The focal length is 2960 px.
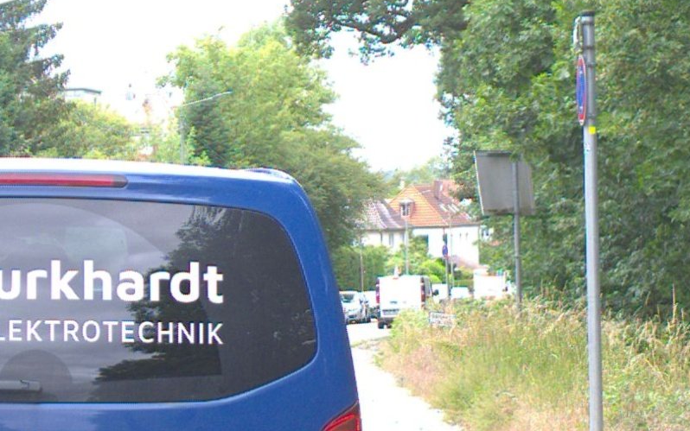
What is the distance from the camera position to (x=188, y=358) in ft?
25.1

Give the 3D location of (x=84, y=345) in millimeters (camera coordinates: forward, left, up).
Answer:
(7529, 663, -331)

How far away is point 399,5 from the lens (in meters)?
74.1

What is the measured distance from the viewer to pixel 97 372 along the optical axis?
758 centimetres

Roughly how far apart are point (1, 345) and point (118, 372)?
0.31m

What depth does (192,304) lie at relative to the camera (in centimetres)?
761

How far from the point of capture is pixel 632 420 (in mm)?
19566

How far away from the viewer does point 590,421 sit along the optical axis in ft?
66.5

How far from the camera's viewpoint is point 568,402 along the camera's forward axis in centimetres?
2159

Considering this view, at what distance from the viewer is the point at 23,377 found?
7.65 meters

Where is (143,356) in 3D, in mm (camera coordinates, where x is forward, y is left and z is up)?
(7555, 514, -358)

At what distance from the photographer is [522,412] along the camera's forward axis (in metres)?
23.4

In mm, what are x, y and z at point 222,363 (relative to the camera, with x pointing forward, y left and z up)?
(7671, 317, -380)

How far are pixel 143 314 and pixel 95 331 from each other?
0.70ft
